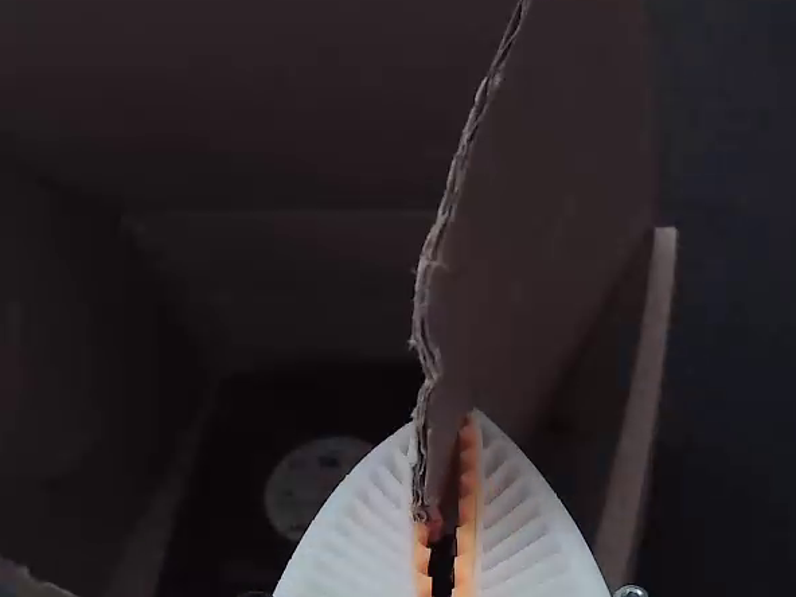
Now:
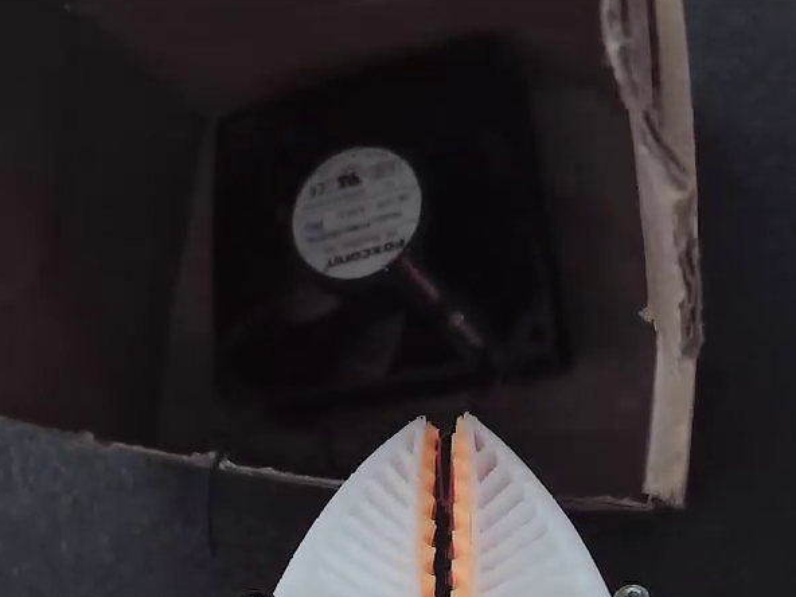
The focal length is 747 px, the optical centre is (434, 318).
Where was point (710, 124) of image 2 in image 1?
[667, 455]
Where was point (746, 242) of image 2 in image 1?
[686, 575]
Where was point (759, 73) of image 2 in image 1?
[723, 390]
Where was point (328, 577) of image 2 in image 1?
moved
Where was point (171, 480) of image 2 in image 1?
out of view
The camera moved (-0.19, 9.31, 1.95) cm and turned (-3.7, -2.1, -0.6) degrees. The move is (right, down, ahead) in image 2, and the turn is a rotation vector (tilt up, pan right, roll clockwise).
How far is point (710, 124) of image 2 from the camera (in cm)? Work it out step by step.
Same point in image 1: (667, 455)
Lens distortion: too large to triangulate
Estimated depth ≈ 21.3 cm
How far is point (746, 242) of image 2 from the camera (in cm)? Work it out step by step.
Same point in image 1: (686, 575)
Lens distortion: too large to triangulate
Estimated depth ≈ 19.8 cm
